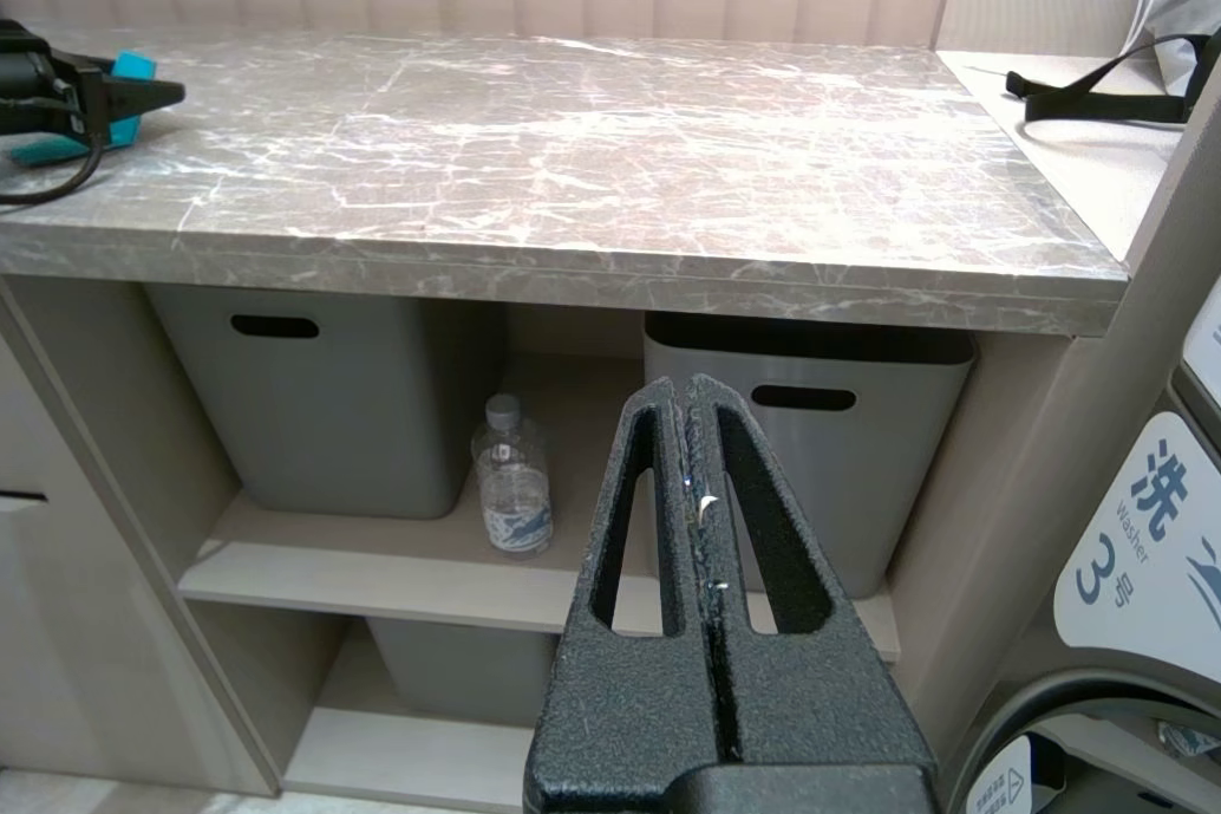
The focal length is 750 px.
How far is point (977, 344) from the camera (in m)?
0.561
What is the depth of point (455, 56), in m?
0.757
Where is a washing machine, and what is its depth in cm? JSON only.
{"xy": [1186, 724], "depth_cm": 33.0}
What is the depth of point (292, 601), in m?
0.754
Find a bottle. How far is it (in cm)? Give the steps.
Pixel: (508, 438)
Edge pixels: (478, 482), (545, 470)
Span in the image = √((545 − 478)² + (482 − 470)²) = 68 px
Actual span ≈ 6.7 cm
Depth = focal length × actual span / span in the image = 750 × 6.7 / 68 = 73.9 cm
